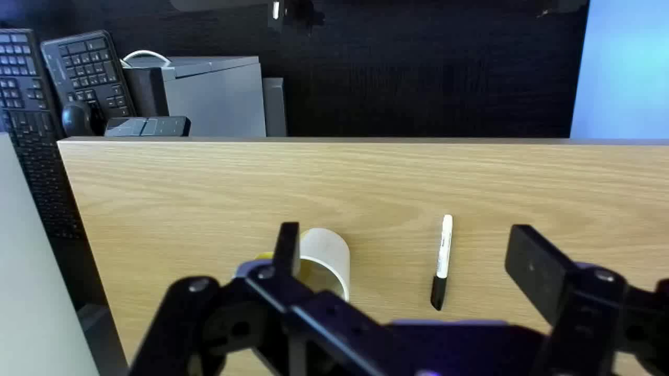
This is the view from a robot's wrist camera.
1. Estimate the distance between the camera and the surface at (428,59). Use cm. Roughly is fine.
110
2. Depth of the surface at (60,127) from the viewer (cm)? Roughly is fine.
75
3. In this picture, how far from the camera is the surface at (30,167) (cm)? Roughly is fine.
81
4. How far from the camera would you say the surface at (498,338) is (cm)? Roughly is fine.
9
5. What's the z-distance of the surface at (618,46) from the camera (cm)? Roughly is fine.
85
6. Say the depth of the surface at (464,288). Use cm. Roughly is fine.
51
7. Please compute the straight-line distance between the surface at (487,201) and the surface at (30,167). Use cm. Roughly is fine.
90
